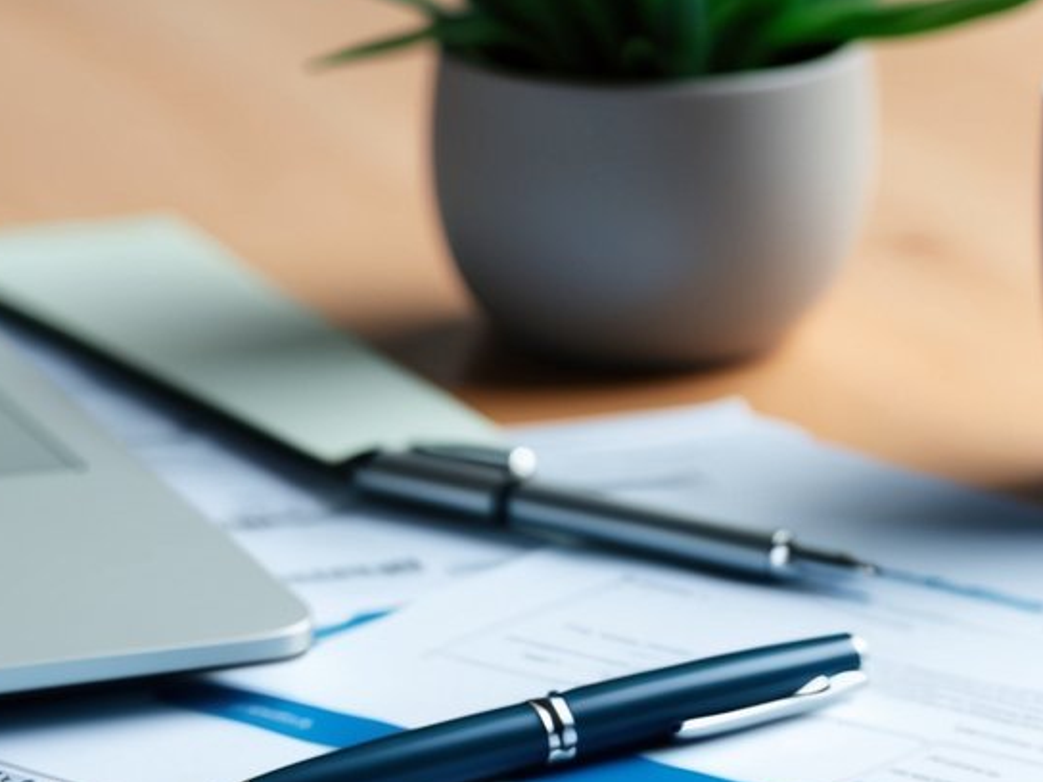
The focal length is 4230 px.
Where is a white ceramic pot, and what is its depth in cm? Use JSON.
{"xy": [654, 204], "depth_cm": 91.8}
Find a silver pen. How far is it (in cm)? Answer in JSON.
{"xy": [587, 514], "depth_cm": 85.6}
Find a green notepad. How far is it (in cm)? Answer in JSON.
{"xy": [204, 330], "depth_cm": 96.0}
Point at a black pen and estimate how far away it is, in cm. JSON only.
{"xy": [533, 738], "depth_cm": 75.8}
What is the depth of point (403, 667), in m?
0.805
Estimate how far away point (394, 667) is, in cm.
80.5
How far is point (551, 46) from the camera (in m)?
0.928
